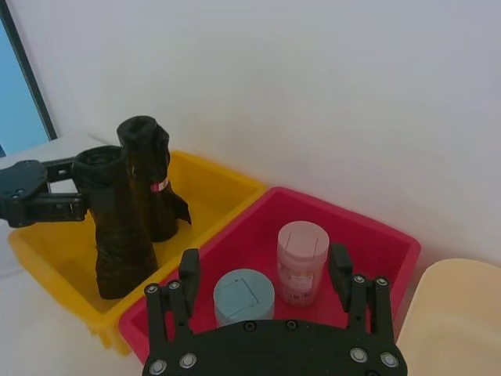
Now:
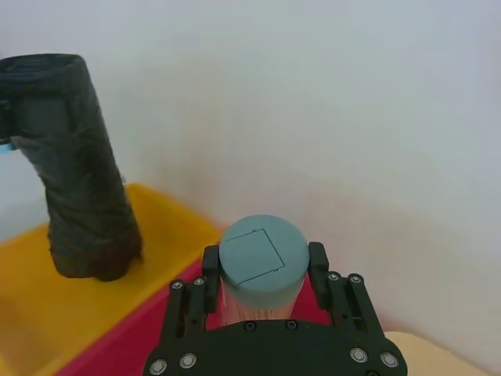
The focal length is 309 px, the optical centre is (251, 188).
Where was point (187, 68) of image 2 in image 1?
[220, 20]
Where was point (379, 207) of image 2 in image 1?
[434, 129]
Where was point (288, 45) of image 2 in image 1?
out of view
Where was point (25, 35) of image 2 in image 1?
[59, 24]
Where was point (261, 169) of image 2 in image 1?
[303, 113]
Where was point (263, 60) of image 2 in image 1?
out of view
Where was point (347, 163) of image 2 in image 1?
[397, 86]
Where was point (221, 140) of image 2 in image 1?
[260, 90]
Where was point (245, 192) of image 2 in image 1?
[288, 140]
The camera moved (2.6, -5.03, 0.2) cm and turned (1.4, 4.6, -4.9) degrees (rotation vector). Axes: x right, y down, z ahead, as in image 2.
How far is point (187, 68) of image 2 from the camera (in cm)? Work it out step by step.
Same point in image 1: (220, 20)
Lens distortion: small
With the camera's turn undone = (220, 20) rotated by (-1.4, -4.6, 4.9) degrees = (209, 25)
Disparity in y = 25 − 68 = -43 px
Pixels from centre = 25 − 188 = -163 px
Depth = (focal length × move down − pixels from centre × move ahead) ÷ disparity = (309 × (-5.03) − (-163) × 0.2) ÷ (-43) = (-1554.27 − (-32.6)) ÷ (-43) = -1521.67 ÷ (-43) = 35.4 cm
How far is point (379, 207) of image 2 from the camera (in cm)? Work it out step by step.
Same point in image 1: (434, 129)
Lens distortion: small
With the camera's turn undone = (434, 129) rotated by (-1.4, -4.6, 4.9) degrees = (405, 153)
Disparity in y = 153 − 207 = -54 px
Pixels from centre = 153 − 188 = -35 px
Depth = (focal length × move down − pixels from centre × move ahead) ÷ disparity = (309 × (-5.03) − (-35) × 0.2) ÷ (-54) = (-1554.27 − (-7)) ÷ (-54) = -1547.27 ÷ (-54) = 28.7 cm
